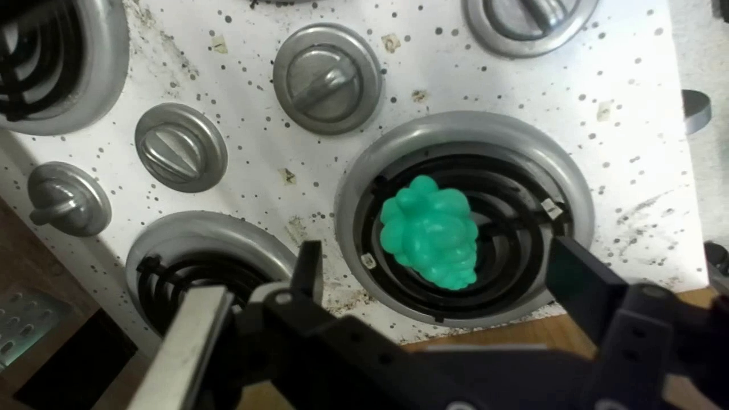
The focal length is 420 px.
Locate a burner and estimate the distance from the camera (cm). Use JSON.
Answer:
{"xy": [464, 126], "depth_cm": 19.7}

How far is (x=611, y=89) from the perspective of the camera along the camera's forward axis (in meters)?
0.184

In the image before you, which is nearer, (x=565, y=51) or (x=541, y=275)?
(x=565, y=51)

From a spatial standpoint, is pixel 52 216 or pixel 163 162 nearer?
pixel 163 162

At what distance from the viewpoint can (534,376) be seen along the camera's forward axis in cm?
8.8

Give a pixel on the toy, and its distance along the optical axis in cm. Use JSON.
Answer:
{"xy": [430, 233], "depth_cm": 16.7}

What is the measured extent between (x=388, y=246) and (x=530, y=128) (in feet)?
0.290

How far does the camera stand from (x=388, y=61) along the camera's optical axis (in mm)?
194

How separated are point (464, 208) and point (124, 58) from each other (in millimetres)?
185

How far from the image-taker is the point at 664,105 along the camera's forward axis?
0.601 feet

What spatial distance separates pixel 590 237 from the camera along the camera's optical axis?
21.0 centimetres

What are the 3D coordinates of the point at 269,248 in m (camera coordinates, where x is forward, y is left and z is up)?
(0.251, 0.056, -0.026)

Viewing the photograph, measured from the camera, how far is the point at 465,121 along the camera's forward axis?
0.197 metres

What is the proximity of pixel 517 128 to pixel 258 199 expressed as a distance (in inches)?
5.72

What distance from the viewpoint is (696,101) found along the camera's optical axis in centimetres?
22.0

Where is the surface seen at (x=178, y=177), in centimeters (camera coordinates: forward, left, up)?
(23.0, 10.2, 1.5)

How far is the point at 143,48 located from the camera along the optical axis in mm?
211

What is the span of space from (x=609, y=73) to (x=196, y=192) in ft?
0.717
